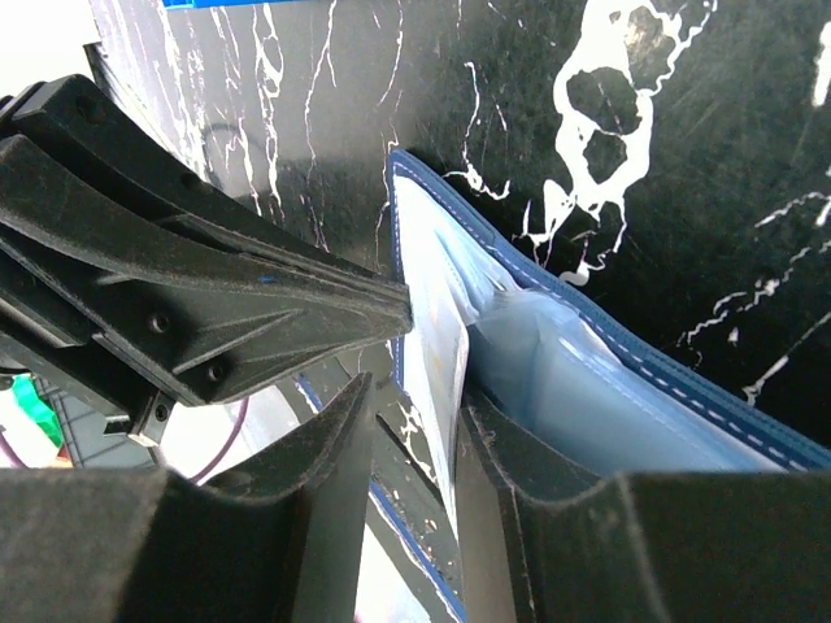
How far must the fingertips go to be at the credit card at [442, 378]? about 0.4in
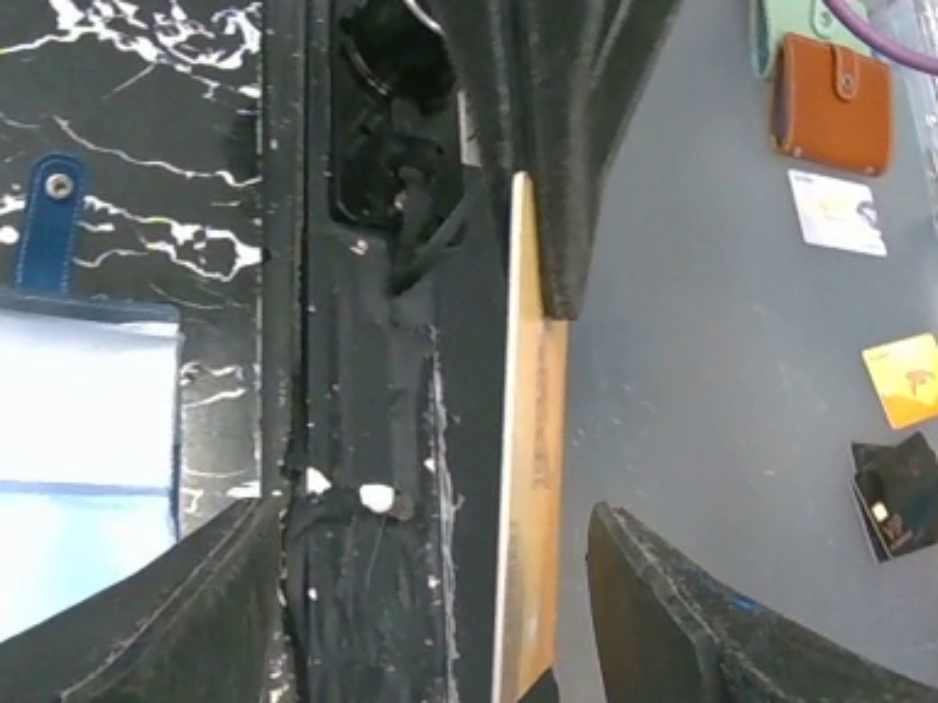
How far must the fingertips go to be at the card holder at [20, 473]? about 9.4in
